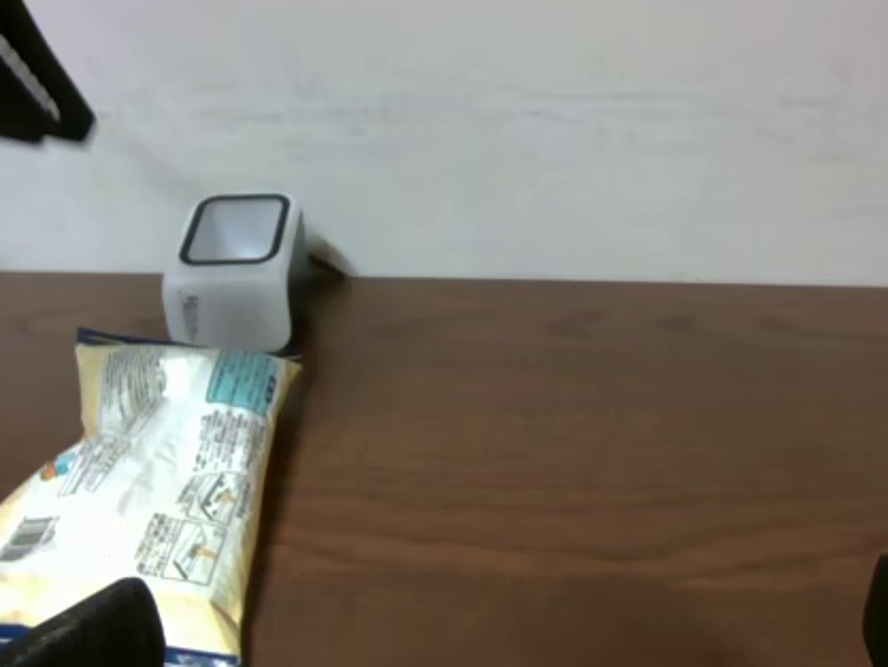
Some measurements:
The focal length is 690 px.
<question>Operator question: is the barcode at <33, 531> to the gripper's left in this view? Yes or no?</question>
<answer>yes</answer>
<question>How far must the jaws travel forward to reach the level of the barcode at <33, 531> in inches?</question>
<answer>6.5 inches</answer>
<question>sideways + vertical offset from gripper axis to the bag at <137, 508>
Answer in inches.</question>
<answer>6.3 inches to the left / 4.2 inches down</answer>
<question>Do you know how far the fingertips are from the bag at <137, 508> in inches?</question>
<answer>10.4 inches</answer>
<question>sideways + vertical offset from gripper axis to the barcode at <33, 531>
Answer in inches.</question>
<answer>7.9 inches to the left / 4.3 inches down</answer>
